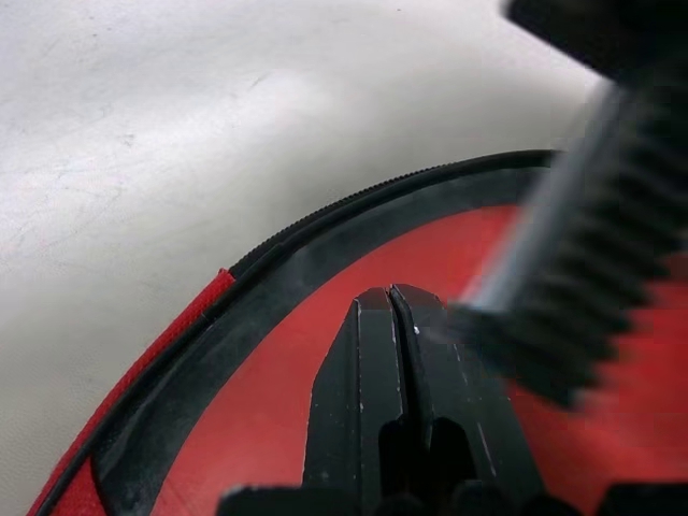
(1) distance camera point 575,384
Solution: Around 6.2 cm
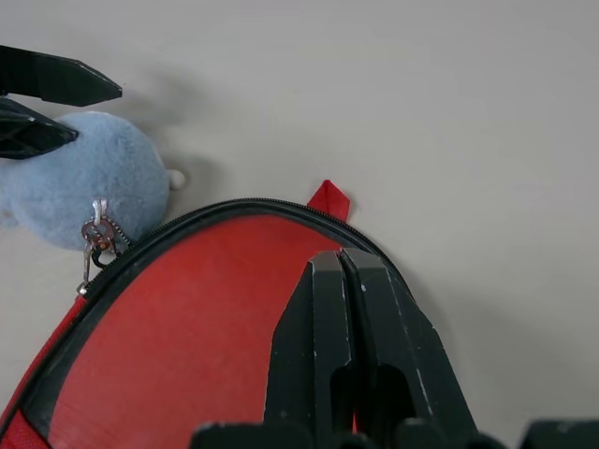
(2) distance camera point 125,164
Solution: Around 19.5 cm
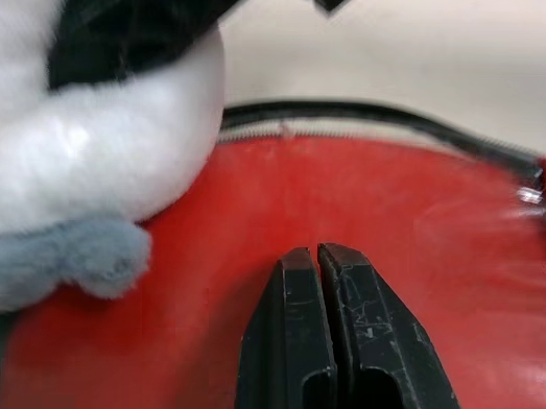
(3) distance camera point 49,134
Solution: Around 8.5 cm
